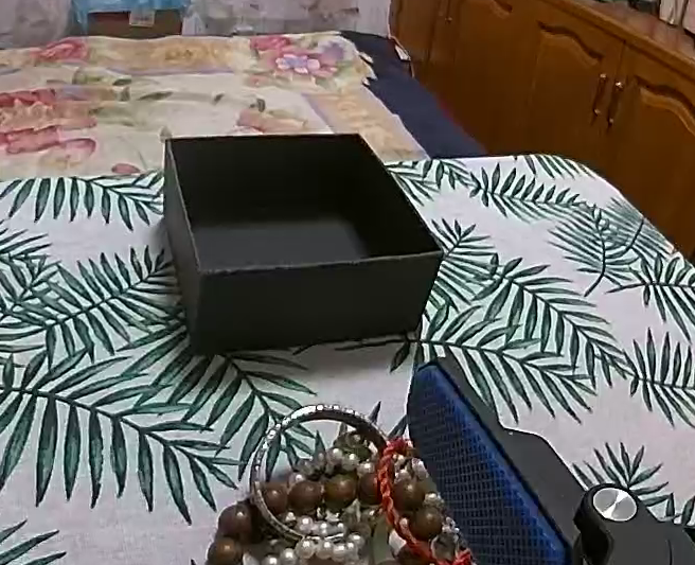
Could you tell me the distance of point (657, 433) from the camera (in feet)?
1.122

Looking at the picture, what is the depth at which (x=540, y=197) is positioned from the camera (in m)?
0.522

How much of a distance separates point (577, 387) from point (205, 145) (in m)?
0.266

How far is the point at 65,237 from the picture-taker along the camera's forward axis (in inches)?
14.66

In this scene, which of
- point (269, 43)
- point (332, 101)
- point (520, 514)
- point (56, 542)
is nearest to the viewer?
point (520, 514)

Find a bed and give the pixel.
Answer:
[65,102]

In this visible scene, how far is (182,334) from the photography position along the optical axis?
0.334 meters

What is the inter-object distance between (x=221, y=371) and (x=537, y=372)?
0.179m

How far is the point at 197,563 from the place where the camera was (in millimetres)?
240

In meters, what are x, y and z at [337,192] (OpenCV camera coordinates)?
(-0.006, -0.059, 0.431)

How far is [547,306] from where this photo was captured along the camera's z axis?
413 millimetres

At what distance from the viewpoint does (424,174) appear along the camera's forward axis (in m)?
0.513

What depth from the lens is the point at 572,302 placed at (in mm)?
419

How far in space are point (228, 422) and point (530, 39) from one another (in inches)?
66.85

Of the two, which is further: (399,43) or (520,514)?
(399,43)

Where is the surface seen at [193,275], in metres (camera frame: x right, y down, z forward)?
(-0.073, -0.003, 0.306)

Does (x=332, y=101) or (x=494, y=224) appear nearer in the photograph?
(x=494, y=224)

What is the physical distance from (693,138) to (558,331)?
1144 mm
